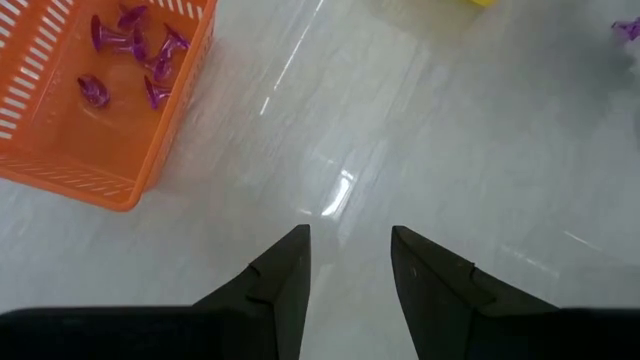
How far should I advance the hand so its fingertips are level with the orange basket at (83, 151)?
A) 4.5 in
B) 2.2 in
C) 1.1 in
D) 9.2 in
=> A
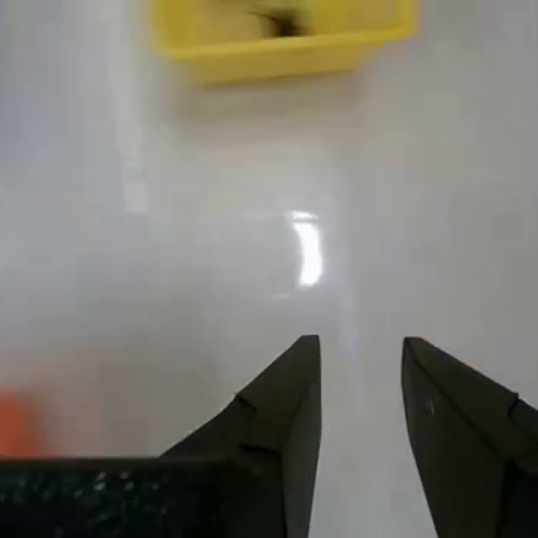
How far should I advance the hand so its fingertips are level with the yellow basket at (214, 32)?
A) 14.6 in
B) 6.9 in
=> B
